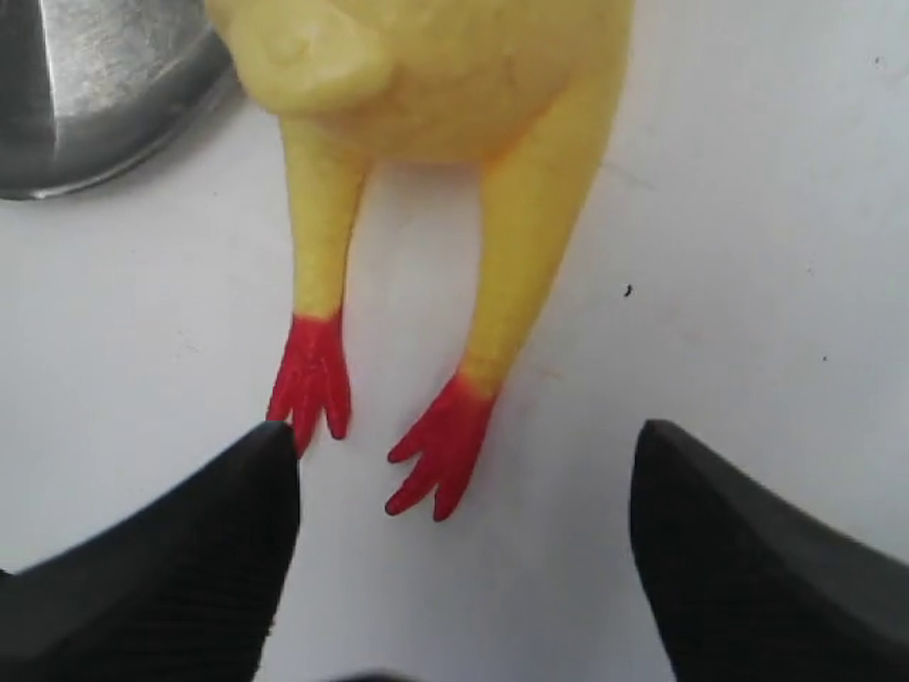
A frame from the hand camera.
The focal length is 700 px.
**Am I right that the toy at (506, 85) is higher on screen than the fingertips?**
Yes.

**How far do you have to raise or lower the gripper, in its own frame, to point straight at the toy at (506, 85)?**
Up by 2.7in.

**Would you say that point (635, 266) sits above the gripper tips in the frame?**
Yes.

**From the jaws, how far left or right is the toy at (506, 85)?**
Right by 0.3in.

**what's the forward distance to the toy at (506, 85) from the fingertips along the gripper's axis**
1.5in.

